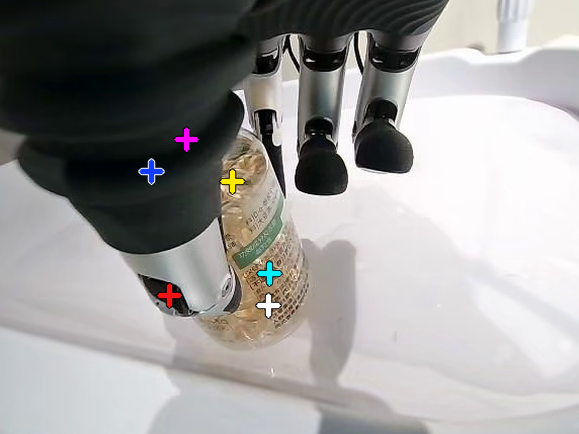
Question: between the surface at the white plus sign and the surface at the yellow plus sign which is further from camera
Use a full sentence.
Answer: Of the surface at the white plus sign and the surface at the yellow plus sign, the one farther from the camera is the surface at the white plus sign.

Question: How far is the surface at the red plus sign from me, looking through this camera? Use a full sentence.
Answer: The range from the camera to the surface at the red plus sign is 0.063 meters.

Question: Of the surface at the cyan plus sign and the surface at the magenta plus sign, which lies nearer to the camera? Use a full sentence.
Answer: The nearer to the camera, of the surface at the cyan plus sign and the surface at the magenta plus sign, is the surface at the magenta plus sign.

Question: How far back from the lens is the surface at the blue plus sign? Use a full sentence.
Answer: The camera is separated from the surface at the blue plus sign by 0.040 meters.

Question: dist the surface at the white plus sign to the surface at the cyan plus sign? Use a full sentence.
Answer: The surface at the white plus sign and the surface at the cyan plus sign sit about 0.014 meters from each other.

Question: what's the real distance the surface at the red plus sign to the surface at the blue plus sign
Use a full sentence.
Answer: In the real scene, the surface at the red plus sign and the surface at the blue plus sign are separated by 0.032 meters, point to point.

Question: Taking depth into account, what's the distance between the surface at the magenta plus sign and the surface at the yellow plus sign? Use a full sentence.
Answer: The straight-line distance between the surface at the magenta plus sign and the surface at the yellow plus sign is 0.045 meters.

